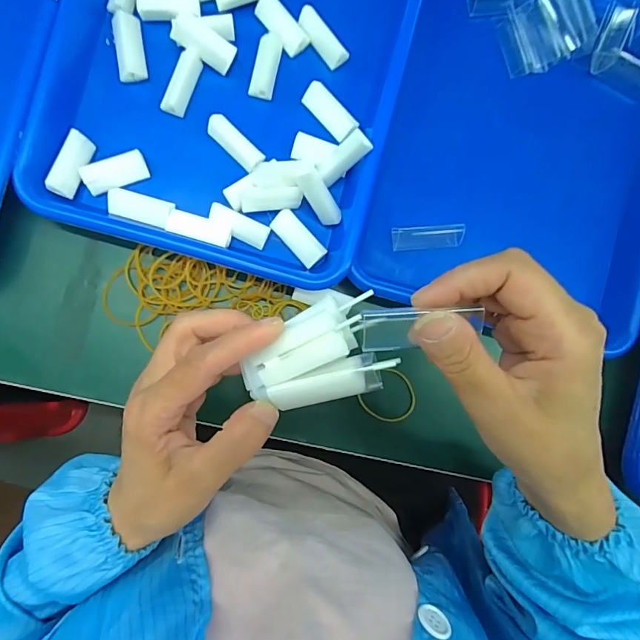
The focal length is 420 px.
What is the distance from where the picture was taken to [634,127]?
1.251 ft

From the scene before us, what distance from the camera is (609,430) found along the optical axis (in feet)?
1.21

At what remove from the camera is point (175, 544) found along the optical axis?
25.2 centimetres

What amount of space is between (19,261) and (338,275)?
24.0 cm

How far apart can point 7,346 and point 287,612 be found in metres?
0.27

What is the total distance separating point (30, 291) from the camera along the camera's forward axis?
1.024 feet

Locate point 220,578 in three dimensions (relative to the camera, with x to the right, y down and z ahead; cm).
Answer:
(-5.8, 14.9, 23.4)

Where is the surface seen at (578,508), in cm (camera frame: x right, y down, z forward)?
(12.2, 9.0, 20.4)

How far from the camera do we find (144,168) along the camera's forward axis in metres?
0.32

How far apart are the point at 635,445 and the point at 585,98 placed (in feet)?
0.95

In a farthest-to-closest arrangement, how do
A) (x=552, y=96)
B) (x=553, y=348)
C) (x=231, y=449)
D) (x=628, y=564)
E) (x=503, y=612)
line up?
1. (x=552, y=96)
2. (x=503, y=612)
3. (x=628, y=564)
4. (x=231, y=449)
5. (x=553, y=348)

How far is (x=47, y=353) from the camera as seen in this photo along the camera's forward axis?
0.30 metres

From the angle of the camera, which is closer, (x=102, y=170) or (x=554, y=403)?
(x=554, y=403)

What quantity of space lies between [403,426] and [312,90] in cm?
27.3

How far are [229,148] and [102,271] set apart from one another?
136 mm

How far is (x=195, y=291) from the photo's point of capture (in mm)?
322

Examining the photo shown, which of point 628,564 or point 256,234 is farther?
point 256,234

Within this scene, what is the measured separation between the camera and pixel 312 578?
0.25 metres

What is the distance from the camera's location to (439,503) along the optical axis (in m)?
0.55

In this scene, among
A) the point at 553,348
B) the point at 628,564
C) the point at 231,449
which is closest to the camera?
the point at 553,348

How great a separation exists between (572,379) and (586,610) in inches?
6.34

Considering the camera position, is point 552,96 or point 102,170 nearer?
point 102,170

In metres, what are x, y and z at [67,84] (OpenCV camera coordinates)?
(-0.187, -0.172, 0.311)
